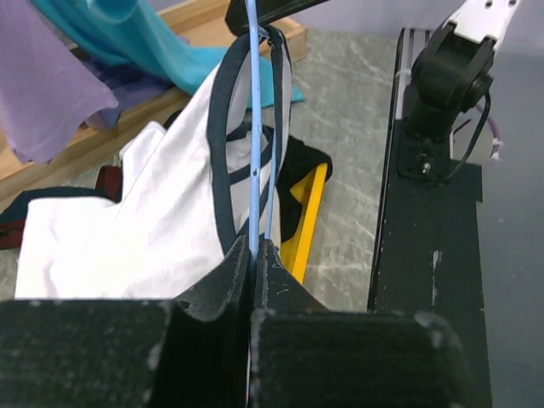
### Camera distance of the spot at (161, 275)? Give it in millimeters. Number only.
267

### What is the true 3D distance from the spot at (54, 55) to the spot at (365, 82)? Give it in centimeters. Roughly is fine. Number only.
47

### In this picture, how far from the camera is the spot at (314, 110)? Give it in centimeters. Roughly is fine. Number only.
54

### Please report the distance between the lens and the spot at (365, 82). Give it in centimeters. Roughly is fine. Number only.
58

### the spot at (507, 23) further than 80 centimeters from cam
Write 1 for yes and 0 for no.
0

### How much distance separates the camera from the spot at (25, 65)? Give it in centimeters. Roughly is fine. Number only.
27

